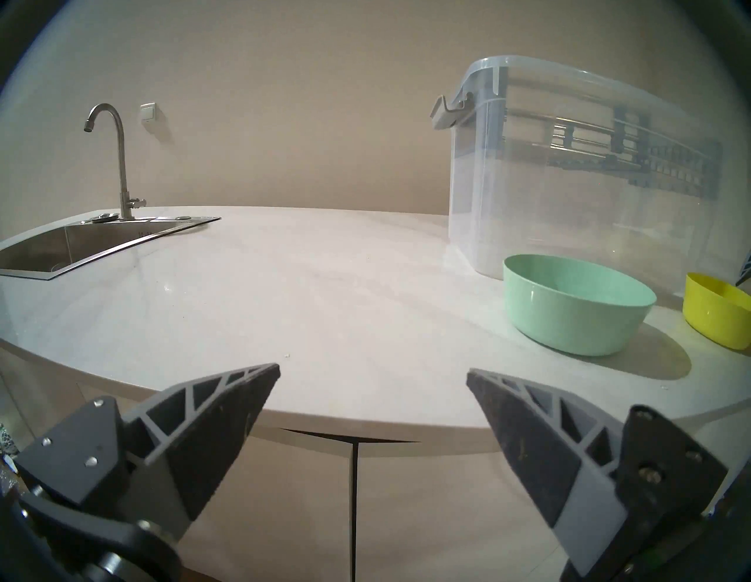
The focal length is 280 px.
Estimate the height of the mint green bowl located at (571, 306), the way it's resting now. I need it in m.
0.047 meters
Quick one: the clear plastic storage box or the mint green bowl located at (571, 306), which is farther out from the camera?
the clear plastic storage box
